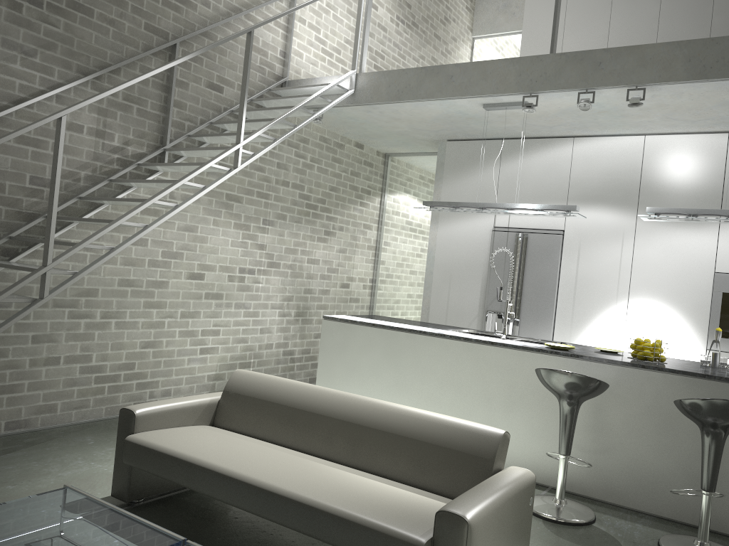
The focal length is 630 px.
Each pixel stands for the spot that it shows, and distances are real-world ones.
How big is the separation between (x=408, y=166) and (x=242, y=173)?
2.70 meters

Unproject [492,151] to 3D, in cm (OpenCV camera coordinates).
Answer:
(139, -133, 688)

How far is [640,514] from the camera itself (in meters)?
4.16

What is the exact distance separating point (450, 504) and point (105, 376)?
358 centimetres

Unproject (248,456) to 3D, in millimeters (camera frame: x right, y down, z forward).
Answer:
(-584, 929, 3185)

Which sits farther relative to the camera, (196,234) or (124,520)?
(196,234)

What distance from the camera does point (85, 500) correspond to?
9.27ft

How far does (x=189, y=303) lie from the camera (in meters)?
5.77

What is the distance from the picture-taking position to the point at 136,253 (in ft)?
17.2

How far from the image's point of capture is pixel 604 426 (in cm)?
432

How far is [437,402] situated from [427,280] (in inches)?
95.3

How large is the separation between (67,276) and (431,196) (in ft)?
15.0

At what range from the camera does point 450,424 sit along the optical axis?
3.17 meters

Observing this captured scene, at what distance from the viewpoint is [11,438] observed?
440cm

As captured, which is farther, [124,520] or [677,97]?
[677,97]

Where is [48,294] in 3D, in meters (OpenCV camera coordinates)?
(-1.84, 0.13, 3.68)

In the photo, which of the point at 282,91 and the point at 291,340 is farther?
the point at 291,340

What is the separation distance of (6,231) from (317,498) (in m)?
3.06

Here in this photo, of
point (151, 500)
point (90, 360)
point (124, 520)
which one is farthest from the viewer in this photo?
point (90, 360)

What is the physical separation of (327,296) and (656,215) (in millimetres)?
3883

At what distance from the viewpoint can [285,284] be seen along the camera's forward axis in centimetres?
688

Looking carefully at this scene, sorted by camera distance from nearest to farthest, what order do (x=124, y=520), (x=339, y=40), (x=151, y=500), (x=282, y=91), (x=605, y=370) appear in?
(x=124, y=520), (x=151, y=500), (x=605, y=370), (x=282, y=91), (x=339, y=40)

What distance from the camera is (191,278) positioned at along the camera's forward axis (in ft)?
18.9
